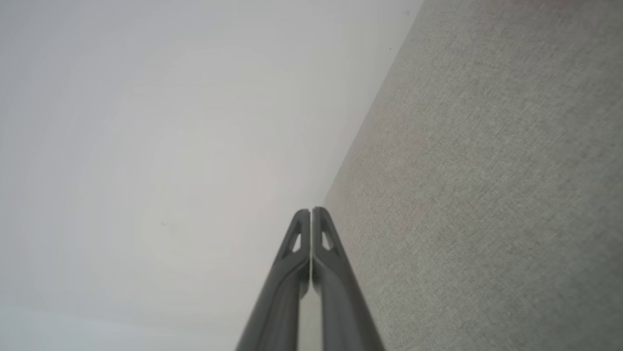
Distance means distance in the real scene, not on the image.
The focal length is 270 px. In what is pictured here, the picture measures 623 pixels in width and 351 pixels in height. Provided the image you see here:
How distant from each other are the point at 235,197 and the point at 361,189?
39.4 centimetres

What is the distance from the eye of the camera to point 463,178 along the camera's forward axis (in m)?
0.181

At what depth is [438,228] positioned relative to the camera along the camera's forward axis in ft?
0.625

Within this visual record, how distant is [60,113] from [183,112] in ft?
0.723

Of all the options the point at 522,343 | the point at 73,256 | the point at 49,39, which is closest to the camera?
the point at 522,343

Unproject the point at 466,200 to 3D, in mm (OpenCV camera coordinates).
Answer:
(101, 16, 175)

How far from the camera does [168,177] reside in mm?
590

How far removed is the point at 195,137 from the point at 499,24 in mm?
521

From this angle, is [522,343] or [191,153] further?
[191,153]

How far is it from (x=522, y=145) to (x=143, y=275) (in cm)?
84.7

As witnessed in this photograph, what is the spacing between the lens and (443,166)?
0.661 ft

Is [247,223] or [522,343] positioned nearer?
[522,343]

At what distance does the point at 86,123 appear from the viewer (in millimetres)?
486

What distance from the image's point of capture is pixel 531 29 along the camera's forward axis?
160mm

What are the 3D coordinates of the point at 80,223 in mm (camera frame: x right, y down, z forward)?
(-535, 112, 591)

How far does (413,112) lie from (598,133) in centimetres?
14.9

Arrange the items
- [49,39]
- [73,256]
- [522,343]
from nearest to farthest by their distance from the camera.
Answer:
[522,343]
[49,39]
[73,256]

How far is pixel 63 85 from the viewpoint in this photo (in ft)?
1.452

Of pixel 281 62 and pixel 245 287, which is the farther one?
pixel 245 287

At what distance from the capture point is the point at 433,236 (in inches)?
7.62

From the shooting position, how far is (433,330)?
0.576 ft

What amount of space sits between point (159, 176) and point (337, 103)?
42.5 centimetres

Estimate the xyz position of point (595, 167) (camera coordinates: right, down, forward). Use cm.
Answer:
(12.8, -0.4, 11.6)
